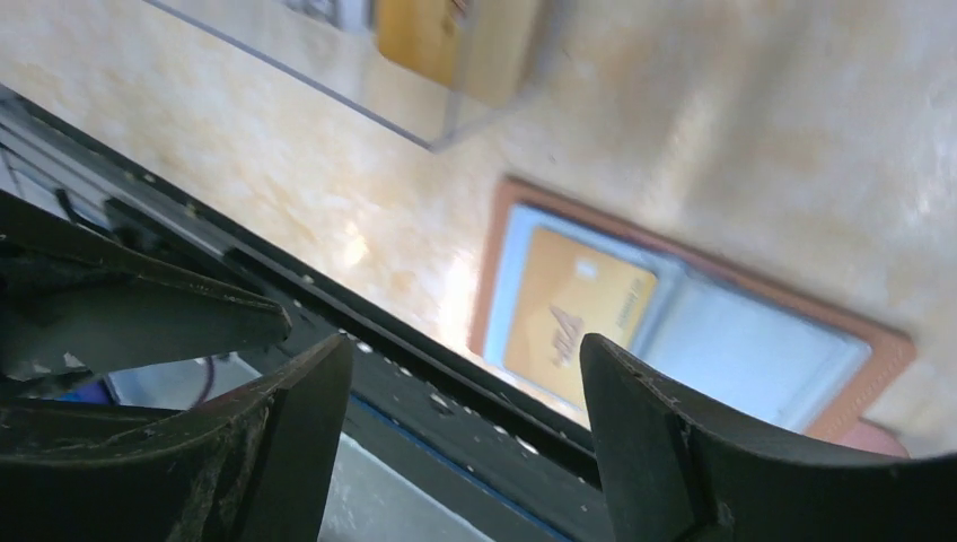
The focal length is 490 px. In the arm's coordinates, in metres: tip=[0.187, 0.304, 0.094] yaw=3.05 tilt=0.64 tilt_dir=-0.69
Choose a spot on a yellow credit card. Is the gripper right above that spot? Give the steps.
Yellow credit card: at (586, 290)
Spot straight below the gripper: (562, 246)
Gap right in the picture: about 0.014 m
Gap up in the picture: about -0.017 m
Picture right, in the arm's axes = (cos(yaw), sin(yaw)) = (cos(3.05), sin(3.05)) = (-0.996, 0.091)
Picture up, in the arm's axes = (-sin(yaw), cos(yaw)) = (-0.091, -0.996)
Move = gap right * picture right + gap up * picture up = 0.014 * (-0.996, 0.091) + (-0.017) * (-0.091, -0.996) = (-0.012, 0.018) m
Goal = tip + move = (0.187, 0.304) + (-0.012, 0.018) = (0.175, 0.322) m
Distance to move = sqrt((-0.012)^2 + 0.018^2) = 0.022 m
Lined up (within 0.02 m)? 0.022 >= 0.02, so no
